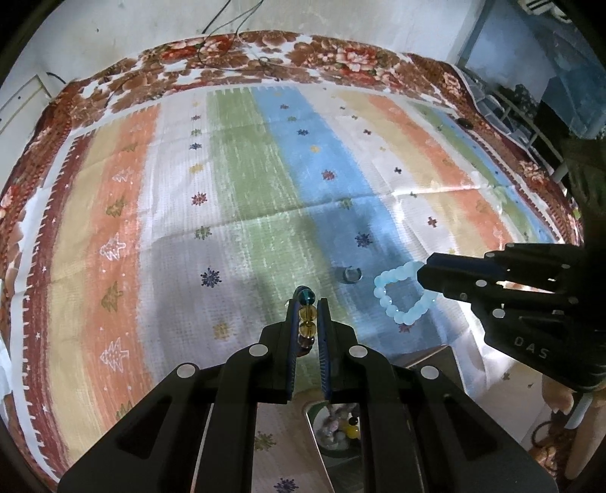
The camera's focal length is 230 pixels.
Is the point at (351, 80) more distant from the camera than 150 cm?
no
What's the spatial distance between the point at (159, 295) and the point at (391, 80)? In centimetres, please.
100.5 cm
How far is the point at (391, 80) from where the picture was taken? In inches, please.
27.5 in, roughly.
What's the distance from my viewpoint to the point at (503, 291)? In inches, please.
I'd estimate 3.6 in.
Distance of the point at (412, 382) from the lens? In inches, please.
About 2.6 in from the camera.
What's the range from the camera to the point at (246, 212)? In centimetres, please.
The camera is 28.5 cm from the point at (246, 212).
